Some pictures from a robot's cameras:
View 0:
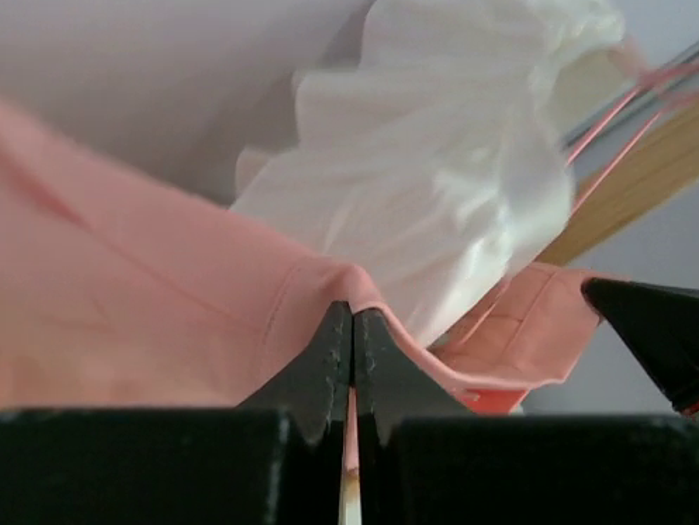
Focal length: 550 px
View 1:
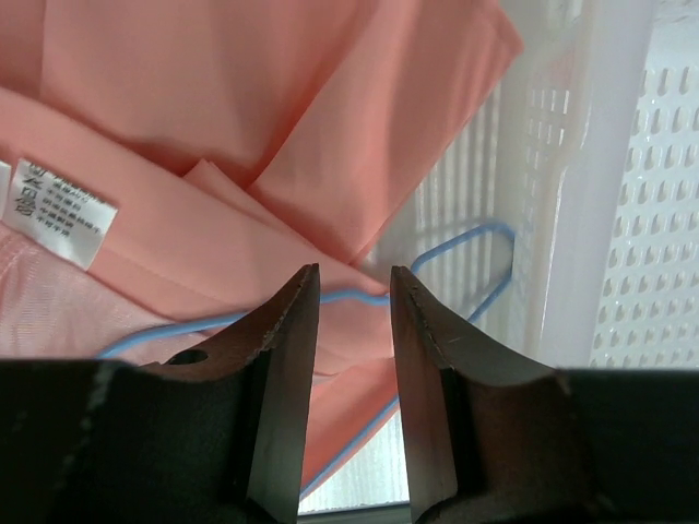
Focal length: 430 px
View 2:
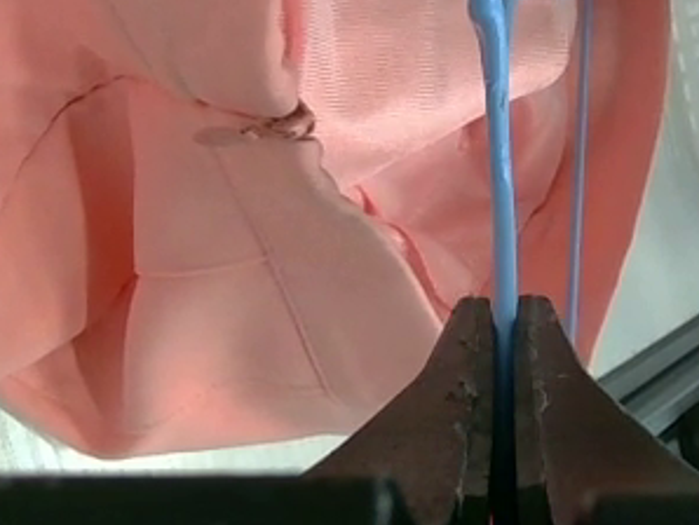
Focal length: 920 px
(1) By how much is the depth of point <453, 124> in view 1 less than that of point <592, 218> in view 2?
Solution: 146 mm
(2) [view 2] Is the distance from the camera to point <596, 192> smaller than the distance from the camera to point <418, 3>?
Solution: No
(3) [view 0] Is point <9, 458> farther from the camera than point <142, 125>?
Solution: No
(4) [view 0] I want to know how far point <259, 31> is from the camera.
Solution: 454 mm
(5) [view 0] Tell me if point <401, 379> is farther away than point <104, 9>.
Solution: No
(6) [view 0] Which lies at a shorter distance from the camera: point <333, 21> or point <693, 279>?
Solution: Point <333, 21>
